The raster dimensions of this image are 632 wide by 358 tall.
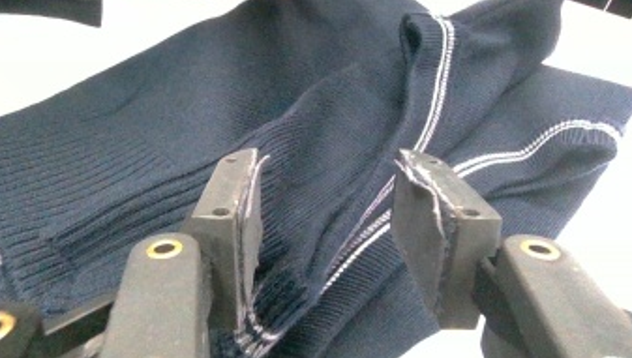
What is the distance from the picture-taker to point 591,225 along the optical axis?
214 mm

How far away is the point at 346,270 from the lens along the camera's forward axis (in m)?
0.157

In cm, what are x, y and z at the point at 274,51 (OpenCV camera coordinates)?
(-2.5, -7.8, 24.6)

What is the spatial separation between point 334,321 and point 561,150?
5.68 inches

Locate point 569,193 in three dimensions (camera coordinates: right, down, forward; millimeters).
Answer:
(128, 8, 212)

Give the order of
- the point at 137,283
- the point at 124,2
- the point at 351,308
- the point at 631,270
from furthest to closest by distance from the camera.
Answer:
the point at 124,2, the point at 631,270, the point at 351,308, the point at 137,283

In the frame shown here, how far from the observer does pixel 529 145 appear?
0.216 meters

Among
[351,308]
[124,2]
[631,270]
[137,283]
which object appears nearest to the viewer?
[137,283]

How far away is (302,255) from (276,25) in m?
0.169

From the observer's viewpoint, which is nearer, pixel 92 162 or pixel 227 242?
pixel 227 242

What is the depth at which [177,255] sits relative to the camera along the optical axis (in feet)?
0.223

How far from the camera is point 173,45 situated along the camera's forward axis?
24.6 centimetres

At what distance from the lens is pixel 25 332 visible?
55 mm

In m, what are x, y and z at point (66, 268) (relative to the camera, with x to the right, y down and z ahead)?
(-0.092, 0.033, 0.146)

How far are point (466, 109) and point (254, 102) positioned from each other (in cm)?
11.1

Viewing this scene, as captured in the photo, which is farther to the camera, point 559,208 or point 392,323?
point 559,208

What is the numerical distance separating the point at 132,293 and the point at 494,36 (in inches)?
9.06

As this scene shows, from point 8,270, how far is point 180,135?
0.090 meters

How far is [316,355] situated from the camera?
0.133m

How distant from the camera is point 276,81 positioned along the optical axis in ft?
0.761

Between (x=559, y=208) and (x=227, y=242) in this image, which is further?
(x=559, y=208)

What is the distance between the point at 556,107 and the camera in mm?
226

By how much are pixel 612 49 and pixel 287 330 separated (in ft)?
1.318
